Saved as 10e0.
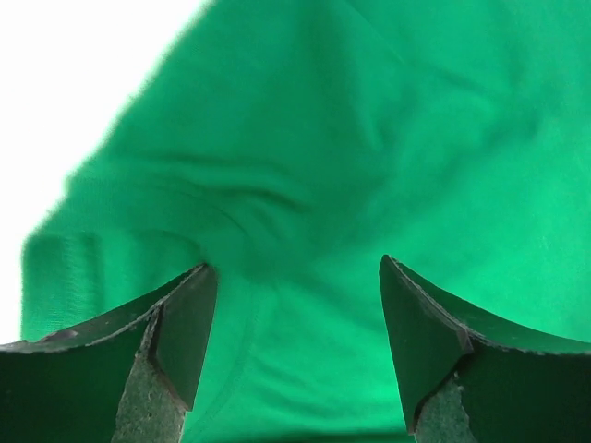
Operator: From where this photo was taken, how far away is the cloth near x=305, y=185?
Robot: 152 millimeters
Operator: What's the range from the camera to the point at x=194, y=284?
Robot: 117 millimeters
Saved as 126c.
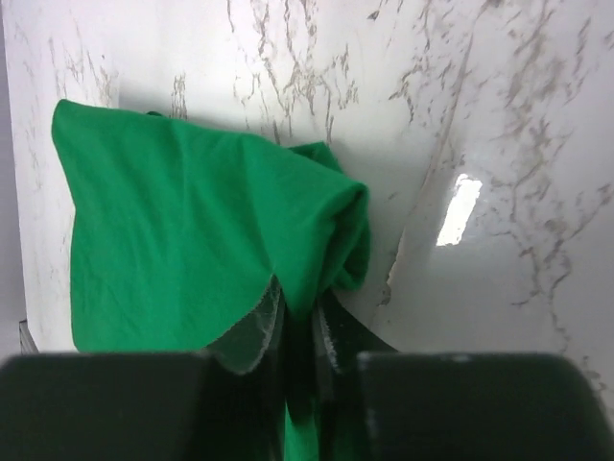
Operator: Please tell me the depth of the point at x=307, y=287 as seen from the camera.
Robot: 116 millimeters
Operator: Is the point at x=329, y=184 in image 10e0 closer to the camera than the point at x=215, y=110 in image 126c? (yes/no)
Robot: Yes
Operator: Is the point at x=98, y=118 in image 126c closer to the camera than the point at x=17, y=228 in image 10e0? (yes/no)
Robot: No
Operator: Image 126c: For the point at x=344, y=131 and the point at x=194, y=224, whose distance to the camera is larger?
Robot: The point at x=194, y=224
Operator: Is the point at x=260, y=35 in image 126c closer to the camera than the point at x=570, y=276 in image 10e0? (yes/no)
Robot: Yes
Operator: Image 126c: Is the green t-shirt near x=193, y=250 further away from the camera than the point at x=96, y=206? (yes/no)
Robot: No
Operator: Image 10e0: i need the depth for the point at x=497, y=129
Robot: 165 millimeters
